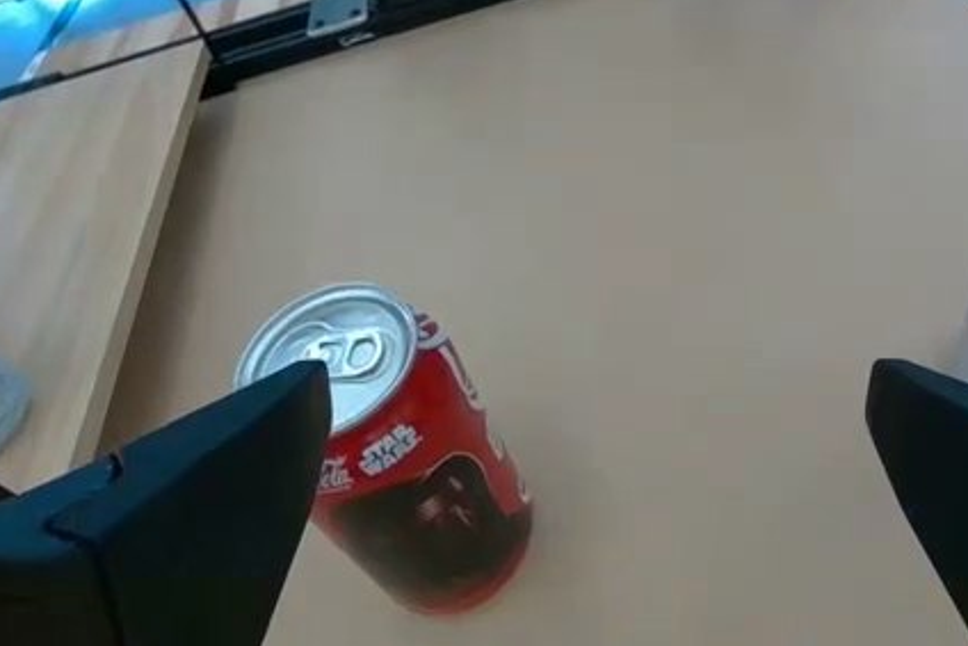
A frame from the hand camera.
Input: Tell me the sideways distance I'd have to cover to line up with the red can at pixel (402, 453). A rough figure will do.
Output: 2 inches left
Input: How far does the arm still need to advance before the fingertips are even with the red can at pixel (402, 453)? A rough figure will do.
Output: 3 inches
